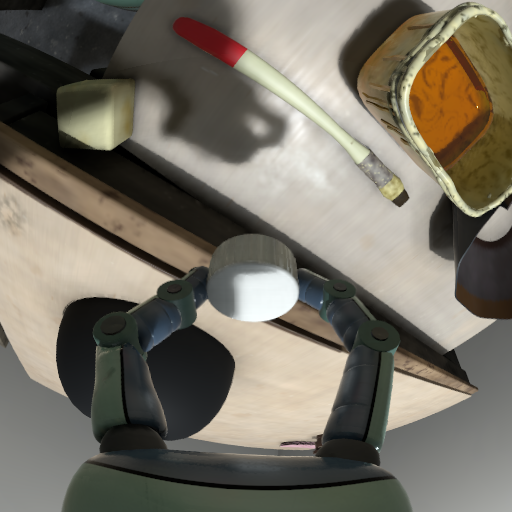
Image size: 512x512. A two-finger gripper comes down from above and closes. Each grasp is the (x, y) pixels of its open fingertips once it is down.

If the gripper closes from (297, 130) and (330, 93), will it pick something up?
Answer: Yes

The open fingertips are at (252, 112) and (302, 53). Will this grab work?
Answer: Yes

